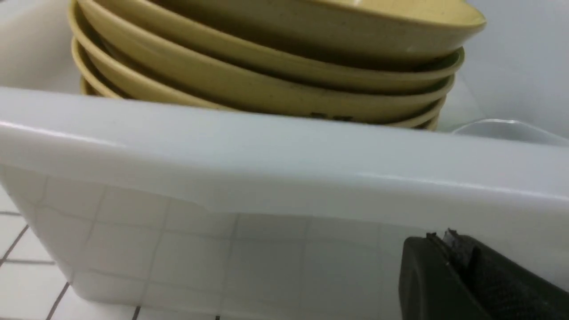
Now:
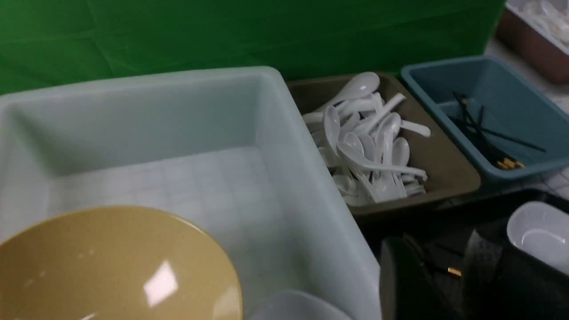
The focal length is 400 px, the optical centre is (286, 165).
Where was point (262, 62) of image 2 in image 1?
out of view
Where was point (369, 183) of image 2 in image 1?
out of view
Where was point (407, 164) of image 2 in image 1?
out of view
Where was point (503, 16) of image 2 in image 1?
out of view
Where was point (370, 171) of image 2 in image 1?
out of view
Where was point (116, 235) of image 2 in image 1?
out of view
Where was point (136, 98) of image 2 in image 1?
out of view
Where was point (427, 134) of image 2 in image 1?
out of view
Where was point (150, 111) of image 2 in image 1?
out of view
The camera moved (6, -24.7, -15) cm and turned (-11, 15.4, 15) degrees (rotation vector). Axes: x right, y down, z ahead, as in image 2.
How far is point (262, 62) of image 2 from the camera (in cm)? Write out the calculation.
Match in image 1: out of view, so can't triangulate
Depth ~ 63.7 cm
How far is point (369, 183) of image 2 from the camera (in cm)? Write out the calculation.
Match in image 1: out of view, so can't triangulate
Depth ~ 61.3 cm
